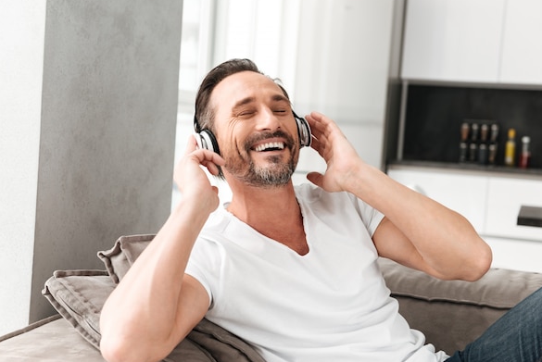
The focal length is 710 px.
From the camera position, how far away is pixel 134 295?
1.22 meters

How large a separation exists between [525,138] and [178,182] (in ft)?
11.6

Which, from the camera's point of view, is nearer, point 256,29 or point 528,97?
point 256,29

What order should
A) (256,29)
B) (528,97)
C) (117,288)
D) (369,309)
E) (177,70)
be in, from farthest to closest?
(528,97) > (256,29) > (177,70) > (369,309) > (117,288)

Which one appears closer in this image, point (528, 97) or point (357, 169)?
point (357, 169)

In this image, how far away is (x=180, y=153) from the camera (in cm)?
357

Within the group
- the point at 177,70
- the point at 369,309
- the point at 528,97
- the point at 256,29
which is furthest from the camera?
the point at 528,97

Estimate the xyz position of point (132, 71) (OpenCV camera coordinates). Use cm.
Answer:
(-35, -27, 177)

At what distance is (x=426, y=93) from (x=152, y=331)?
3.83 m

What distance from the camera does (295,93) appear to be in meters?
3.79

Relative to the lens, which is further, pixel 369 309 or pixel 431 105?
pixel 431 105

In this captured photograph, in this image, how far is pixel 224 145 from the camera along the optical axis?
5.31 ft

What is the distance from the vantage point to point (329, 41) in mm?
3864

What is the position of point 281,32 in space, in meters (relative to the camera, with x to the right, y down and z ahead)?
(0.05, -0.78, 3.74)

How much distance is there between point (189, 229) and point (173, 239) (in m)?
0.04

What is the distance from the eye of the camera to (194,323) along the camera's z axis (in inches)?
51.9

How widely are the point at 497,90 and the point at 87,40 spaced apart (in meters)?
3.57

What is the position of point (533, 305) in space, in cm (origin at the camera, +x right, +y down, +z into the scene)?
(54, 26, 147)

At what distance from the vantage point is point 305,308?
1.43 m

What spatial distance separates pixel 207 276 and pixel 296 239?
11.5 inches

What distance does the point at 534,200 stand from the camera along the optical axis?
4.02 metres

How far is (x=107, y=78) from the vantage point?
1.67 m

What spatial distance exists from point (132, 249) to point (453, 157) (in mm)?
3593
